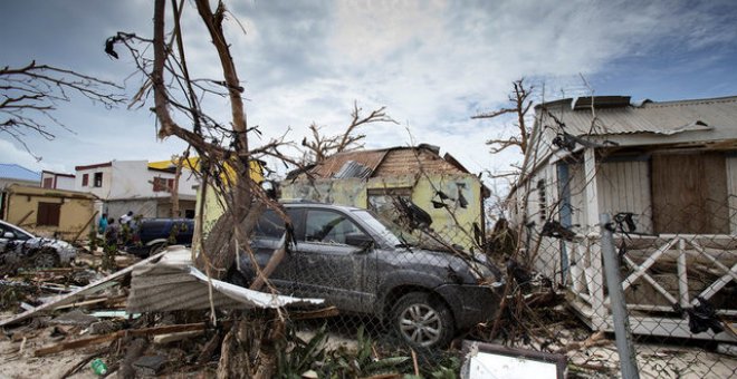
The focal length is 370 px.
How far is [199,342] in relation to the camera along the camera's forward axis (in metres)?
3.35

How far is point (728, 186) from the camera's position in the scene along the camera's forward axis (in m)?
6.50

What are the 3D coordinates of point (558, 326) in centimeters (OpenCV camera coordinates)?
(270, 194, 529)

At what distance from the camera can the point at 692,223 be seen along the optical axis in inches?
267

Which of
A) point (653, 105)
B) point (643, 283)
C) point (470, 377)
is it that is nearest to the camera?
point (470, 377)

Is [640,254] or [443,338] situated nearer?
[443,338]

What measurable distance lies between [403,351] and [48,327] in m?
4.73

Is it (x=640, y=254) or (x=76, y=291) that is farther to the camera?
(x=640, y=254)

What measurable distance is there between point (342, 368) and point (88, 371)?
2380mm

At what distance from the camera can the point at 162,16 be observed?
264cm

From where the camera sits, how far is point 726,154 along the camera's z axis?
659cm

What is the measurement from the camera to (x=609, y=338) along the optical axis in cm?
515

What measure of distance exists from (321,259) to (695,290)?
521 cm

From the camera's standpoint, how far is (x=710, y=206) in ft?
22.2

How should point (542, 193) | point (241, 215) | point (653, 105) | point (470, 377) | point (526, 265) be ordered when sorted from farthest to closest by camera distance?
1. point (542, 193)
2. point (653, 105)
3. point (241, 215)
4. point (526, 265)
5. point (470, 377)

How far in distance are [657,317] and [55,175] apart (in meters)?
50.0

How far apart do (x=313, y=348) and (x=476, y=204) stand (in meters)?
8.20

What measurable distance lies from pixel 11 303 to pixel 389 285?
642 cm

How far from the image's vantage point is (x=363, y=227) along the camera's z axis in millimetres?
4848

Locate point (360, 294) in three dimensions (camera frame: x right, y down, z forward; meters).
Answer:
(-0.10, 1.29, 4.57)

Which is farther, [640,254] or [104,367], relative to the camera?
[640,254]

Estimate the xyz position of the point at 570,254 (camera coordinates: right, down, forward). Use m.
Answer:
(3.60, 1.17, 6.67)

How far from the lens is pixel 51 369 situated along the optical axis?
363cm
